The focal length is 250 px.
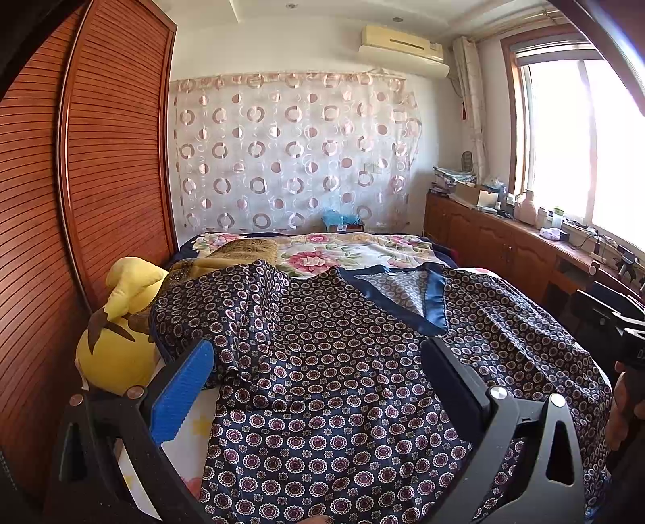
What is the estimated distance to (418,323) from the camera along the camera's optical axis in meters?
0.345

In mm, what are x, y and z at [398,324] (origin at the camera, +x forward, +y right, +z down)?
(347, 121, 80)

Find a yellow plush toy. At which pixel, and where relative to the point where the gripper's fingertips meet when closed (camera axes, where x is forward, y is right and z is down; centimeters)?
[117,335], offset (24.5, -40.8, 9.9)

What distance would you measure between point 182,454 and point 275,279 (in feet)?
0.985

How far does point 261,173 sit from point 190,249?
1.055 meters

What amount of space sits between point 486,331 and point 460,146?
245.0 centimetres

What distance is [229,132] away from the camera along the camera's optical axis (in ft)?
5.721

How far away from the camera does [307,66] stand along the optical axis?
157.2 centimetres

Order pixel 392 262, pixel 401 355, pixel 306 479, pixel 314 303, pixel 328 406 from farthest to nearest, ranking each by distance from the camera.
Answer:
1. pixel 392 262
2. pixel 314 303
3. pixel 401 355
4. pixel 328 406
5. pixel 306 479

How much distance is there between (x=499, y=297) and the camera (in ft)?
1.241

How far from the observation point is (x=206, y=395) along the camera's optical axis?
227 millimetres

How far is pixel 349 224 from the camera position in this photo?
2036 mm

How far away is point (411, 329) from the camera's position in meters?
0.333

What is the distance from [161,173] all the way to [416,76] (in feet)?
7.435

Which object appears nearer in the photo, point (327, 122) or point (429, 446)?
point (429, 446)

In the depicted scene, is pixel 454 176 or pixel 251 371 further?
pixel 454 176

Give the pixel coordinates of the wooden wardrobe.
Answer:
[81, 181]

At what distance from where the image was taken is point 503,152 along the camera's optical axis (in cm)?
143.6

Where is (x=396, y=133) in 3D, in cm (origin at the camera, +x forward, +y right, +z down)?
(188.0, 70.9, -121.3)
